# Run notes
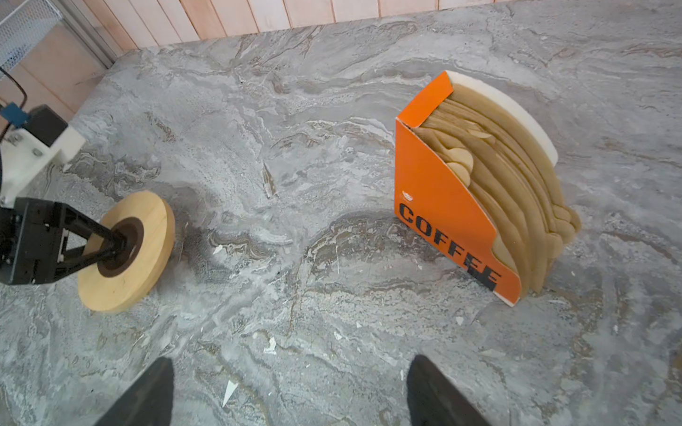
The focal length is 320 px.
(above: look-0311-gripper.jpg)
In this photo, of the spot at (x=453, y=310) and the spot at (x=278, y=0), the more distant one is the spot at (x=278, y=0).
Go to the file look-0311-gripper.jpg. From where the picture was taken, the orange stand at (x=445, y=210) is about 9.4 inches away.
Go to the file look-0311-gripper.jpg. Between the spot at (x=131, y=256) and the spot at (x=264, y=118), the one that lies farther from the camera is the spot at (x=264, y=118).
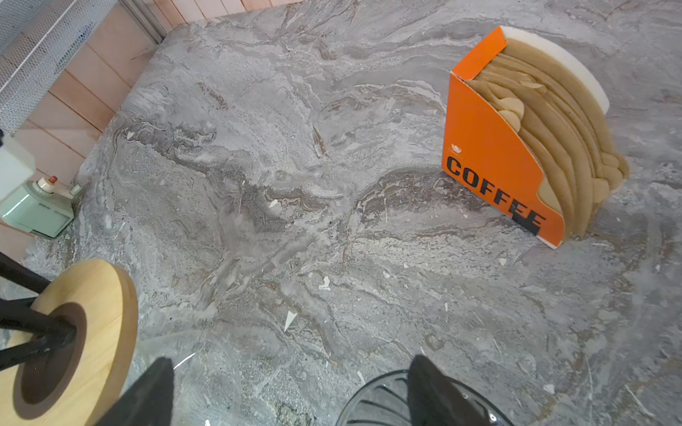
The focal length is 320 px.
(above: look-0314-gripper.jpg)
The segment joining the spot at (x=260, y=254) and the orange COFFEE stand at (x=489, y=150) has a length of 9.7 inches.
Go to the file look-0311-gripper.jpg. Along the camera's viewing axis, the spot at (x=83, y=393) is 11.5 inches out.
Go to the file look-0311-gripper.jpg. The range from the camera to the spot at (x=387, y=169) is 13.4 inches.
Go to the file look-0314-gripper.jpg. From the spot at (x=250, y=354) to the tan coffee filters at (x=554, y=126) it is 12.4 inches.
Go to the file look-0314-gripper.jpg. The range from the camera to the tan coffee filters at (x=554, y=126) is 9.6 inches.
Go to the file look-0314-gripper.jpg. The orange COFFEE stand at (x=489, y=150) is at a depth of 10.3 inches.
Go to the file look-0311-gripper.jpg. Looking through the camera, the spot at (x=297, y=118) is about 16.0 inches away.
